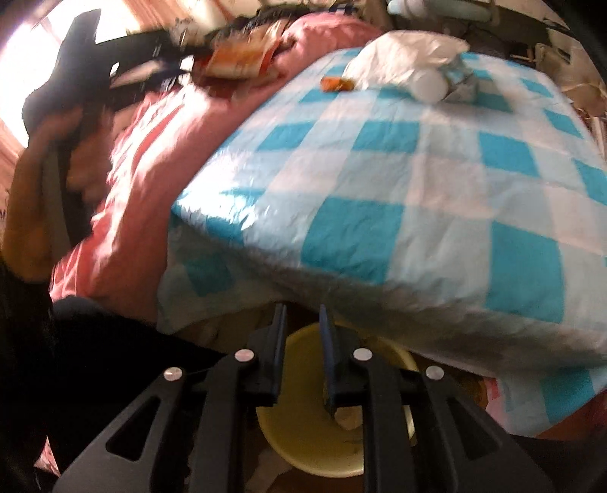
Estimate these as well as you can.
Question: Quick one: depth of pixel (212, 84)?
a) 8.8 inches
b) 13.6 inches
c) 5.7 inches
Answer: c

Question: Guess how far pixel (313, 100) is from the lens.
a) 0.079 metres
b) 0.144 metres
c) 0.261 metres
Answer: c

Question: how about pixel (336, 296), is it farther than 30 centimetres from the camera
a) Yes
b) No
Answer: b

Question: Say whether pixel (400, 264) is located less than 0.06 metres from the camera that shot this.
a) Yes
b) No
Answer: b

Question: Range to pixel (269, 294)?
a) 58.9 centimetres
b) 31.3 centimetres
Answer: b

